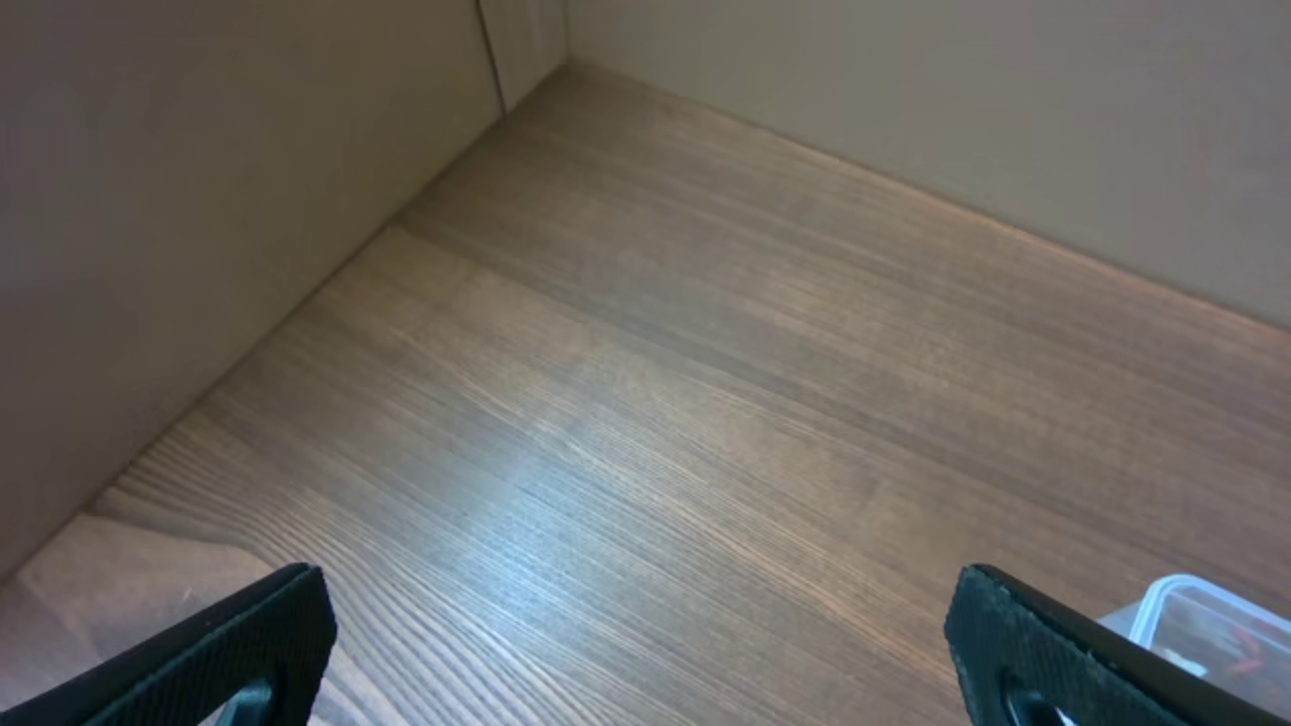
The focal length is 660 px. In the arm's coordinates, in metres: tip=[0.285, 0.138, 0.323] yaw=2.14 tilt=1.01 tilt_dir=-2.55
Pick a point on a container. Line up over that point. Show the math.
Container: at (1203, 628)
Where the gripper would land: (665, 721)
Error right in the picture ≈ 0.283 m
Error up in the picture ≈ 0.040 m
Picture right, in the arm's axes = (cos(yaw), sin(yaw)) = (cos(2.14), sin(2.14)) = (-0.539, 0.842)
Picture up, in the arm's axes = (-sin(yaw), cos(yaw)) = (-0.842, -0.539)
Move = error right × picture right + error up × picture up = 0.283 × (-0.539, 0.842) + 0.040 × (-0.842, -0.539) = (-0.186, 0.217) m
New position = tip + move = (0.285, 0.138) + (-0.186, 0.217) = (0.099, 0.355) m
Distance to move = √((-0.186)² + 0.217²) = 0.286 m
Lined up before moving (within 0.02 m)? 0.286 ≥ 0.02, so no
